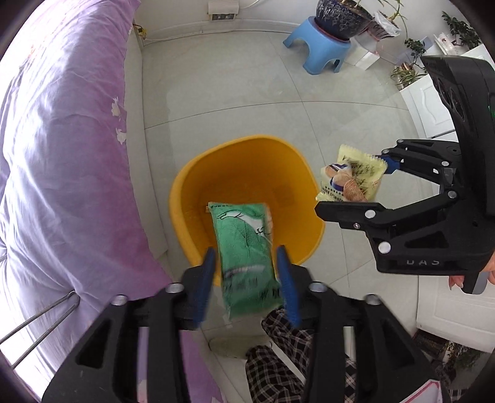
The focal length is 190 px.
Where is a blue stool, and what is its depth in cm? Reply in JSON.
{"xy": [322, 52], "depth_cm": 60.5}
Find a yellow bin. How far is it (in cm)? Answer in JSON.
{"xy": [258, 168], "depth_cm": 39.4}
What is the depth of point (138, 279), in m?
0.195
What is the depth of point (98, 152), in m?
0.180
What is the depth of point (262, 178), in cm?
43.1
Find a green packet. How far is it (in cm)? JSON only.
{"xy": [243, 227], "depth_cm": 13.0}
